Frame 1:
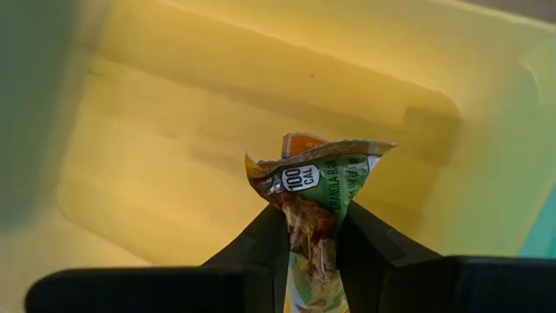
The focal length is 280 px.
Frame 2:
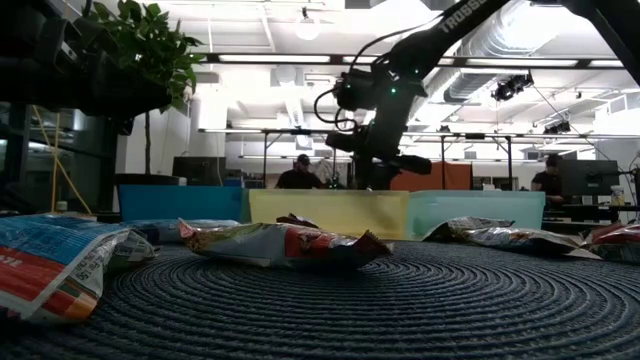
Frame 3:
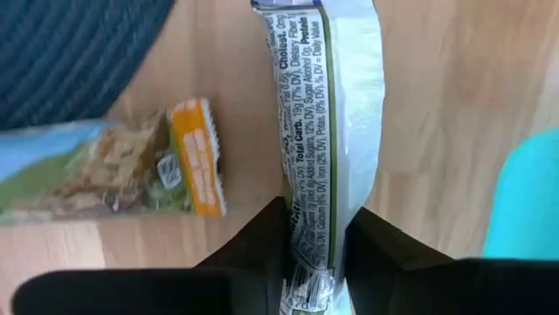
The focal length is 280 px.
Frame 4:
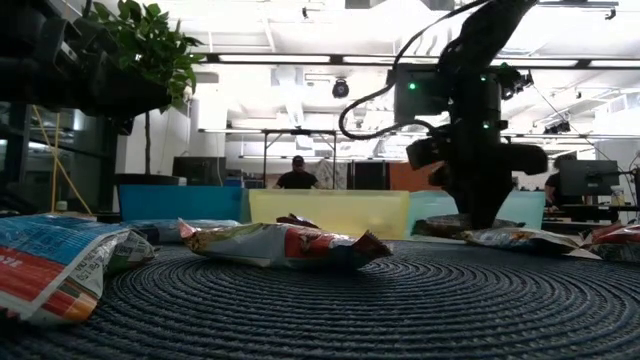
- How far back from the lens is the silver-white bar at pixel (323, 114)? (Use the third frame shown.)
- Depth: 71 mm.
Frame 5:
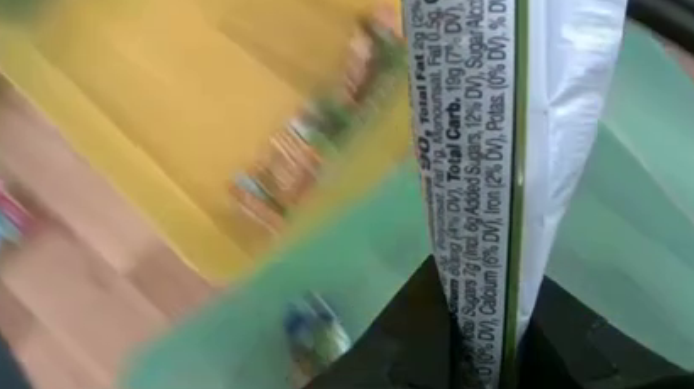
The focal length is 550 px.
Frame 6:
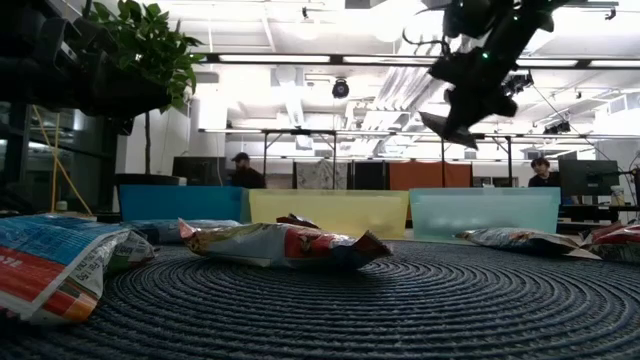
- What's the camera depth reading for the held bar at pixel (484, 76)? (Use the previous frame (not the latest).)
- Roughly 63 mm.
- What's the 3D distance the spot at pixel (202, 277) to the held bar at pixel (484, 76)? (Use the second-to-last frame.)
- My estimate is 257 mm.
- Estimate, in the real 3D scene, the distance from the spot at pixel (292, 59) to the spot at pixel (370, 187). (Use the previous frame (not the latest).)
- Somewhere around 90 mm.
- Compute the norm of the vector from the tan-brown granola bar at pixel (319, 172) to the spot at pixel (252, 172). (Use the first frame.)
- Around 22 mm.
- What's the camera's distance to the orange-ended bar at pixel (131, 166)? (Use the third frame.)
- The depth is 92 mm.
